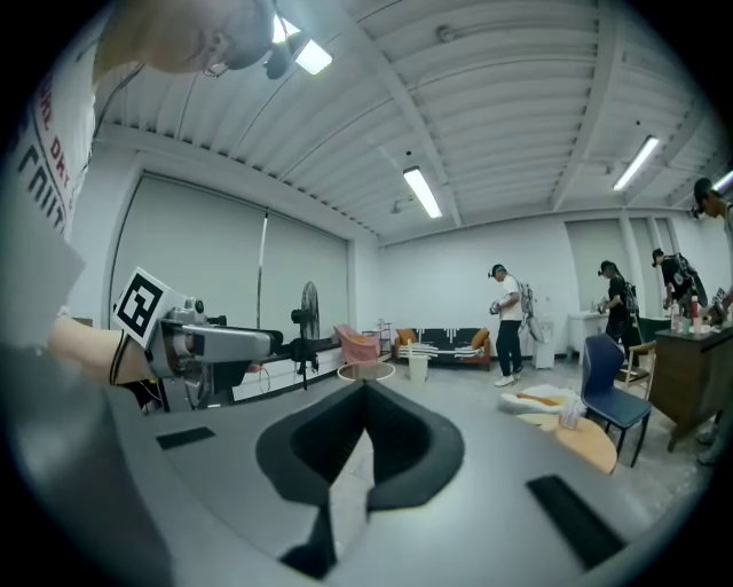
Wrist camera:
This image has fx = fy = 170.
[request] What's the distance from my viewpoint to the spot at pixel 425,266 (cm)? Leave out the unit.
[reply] 374.6
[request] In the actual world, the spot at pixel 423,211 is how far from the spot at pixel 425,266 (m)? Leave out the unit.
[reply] 1.211
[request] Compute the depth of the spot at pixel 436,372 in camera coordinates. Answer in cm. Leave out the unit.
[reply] 267.5
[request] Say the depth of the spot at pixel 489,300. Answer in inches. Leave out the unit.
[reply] 116.9
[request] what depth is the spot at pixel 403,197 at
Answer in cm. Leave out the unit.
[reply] 264.0
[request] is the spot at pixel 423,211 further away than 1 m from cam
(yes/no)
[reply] Yes
